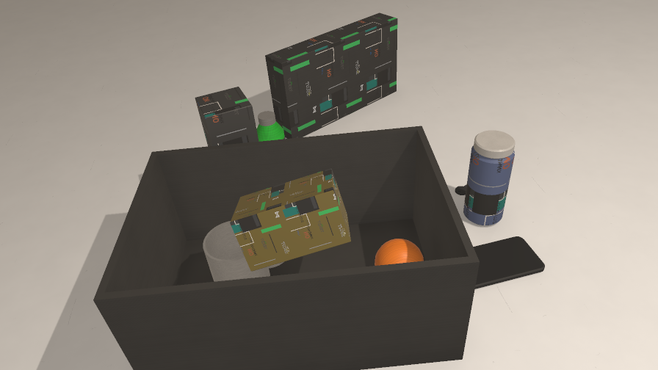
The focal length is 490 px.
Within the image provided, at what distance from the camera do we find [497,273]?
26.43 inches

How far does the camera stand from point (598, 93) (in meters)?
1.055

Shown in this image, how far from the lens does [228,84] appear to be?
4.006 feet

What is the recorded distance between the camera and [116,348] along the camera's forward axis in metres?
0.629

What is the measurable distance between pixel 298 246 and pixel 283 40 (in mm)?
1003

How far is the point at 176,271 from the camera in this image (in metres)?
0.709

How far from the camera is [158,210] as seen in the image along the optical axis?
657 millimetres

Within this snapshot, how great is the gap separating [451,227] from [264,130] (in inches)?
16.66

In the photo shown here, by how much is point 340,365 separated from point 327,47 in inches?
23.64

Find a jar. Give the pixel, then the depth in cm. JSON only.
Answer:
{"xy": [488, 177], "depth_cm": 69.5}

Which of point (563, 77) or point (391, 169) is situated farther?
point (563, 77)

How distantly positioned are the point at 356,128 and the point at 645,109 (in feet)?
1.932

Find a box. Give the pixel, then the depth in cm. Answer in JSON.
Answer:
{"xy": [333, 74], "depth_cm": 97.5}

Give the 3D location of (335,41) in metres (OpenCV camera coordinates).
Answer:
(0.014, -0.279, 0.945)

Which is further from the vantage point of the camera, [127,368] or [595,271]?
[595,271]

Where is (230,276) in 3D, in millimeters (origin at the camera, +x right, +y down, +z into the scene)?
(-127, 119, 631)

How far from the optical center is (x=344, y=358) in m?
0.564

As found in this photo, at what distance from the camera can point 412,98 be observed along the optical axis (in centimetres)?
109.8

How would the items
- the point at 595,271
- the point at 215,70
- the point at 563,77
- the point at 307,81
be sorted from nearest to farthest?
the point at 595,271 → the point at 307,81 → the point at 563,77 → the point at 215,70
